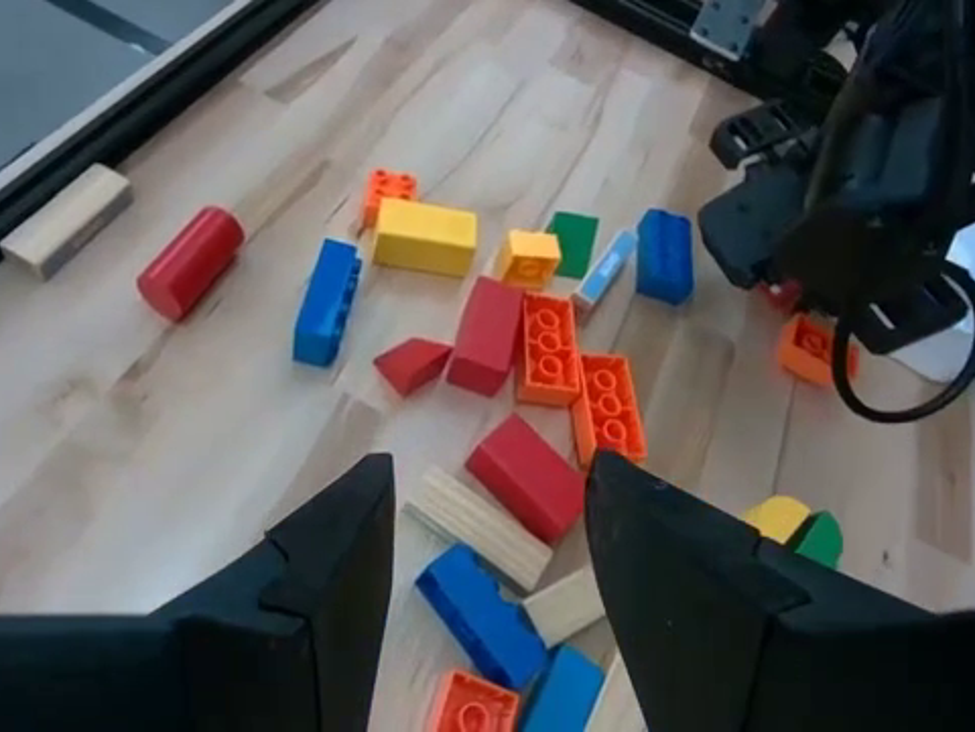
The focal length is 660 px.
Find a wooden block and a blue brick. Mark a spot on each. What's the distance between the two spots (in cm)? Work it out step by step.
Wooden block: pixel (84, 206), depth: about 36.8 cm
Blue brick: pixel (504, 647), depth: about 28.8 cm
Offset across the image: about 31.2 cm
Depth offset = 36.8 - 28.8 = 8.0 cm
Total distance = sqrt(offset across the image^2 + depth offset^2) = sqrt(31.2^2 + 8.0^2) = 32.2 cm
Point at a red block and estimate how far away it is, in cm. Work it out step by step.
Location: (516, 466)
Edges: (489, 436), (574, 520)
Size in the image = sqrt((574 - 489)^2 + (520 - 436)^2) = 120 px
True size: about 5.9 cm
Depth = focal length * true size / size in the image = 660 * 5.9 / 120 = 32.5 cm
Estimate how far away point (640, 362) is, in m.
0.423
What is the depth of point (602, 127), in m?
0.534
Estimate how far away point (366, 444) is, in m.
0.354
